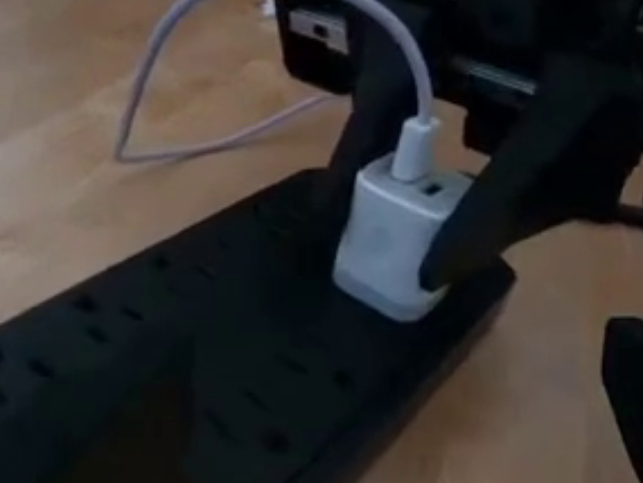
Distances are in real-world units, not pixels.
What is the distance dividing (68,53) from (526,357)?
308 mm

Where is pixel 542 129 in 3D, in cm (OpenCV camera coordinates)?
(6.5, -3.3, 21.2)

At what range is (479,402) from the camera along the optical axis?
0.25 m

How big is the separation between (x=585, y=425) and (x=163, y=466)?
0.20m

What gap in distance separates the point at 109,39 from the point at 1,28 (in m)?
0.06

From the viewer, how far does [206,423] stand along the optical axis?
7.35 inches

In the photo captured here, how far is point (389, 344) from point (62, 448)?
0.17 meters

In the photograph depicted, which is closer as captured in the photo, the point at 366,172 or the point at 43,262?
the point at 366,172

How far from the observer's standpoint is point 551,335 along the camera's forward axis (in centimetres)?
28.6

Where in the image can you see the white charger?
(395,235)

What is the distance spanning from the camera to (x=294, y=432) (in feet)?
0.63

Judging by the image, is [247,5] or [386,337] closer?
[386,337]

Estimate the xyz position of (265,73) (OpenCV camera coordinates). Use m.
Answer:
(-0.034, -0.103, 0.445)

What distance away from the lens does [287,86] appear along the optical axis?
1.428ft

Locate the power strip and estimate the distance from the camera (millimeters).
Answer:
(55, 416), 73 millimeters

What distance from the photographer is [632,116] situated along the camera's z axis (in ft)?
0.72

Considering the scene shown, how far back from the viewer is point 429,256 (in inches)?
8.23

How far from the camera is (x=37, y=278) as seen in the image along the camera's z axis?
10.24 inches

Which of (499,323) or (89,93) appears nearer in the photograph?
(499,323)
